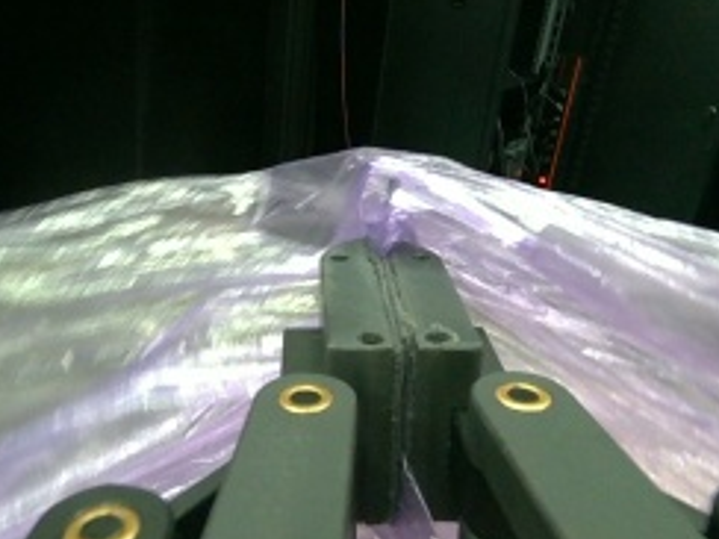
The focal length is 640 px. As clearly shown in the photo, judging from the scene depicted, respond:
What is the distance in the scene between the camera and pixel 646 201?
5.582 ft

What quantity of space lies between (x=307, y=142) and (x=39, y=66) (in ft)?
2.119

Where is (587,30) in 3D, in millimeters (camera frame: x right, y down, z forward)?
(650, -683, 1839)

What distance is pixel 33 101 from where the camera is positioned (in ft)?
3.995

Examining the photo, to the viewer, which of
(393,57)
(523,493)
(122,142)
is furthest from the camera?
(393,57)

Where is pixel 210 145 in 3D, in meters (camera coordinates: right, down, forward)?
(-0.360, -0.299, 1.517)

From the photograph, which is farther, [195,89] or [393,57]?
[393,57]

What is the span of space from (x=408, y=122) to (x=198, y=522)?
1640 mm

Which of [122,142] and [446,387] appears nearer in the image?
[446,387]

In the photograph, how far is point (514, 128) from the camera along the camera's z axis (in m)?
1.977

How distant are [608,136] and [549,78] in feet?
0.955

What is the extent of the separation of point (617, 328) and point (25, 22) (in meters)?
1.314

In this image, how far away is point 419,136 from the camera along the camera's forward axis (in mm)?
1648

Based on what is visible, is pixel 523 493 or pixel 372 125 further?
pixel 372 125

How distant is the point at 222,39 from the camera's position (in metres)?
1.424

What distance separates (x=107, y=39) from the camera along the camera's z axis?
126.3 cm

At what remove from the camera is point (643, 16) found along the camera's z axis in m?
1.638

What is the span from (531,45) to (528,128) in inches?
10.20

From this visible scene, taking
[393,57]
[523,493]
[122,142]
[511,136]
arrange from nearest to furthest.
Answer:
[523,493] < [122,142] < [393,57] < [511,136]

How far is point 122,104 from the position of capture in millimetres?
1333

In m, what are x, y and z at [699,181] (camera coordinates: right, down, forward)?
(0.784, -0.206, 1.518)

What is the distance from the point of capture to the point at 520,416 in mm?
66

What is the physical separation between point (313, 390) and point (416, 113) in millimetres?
1613
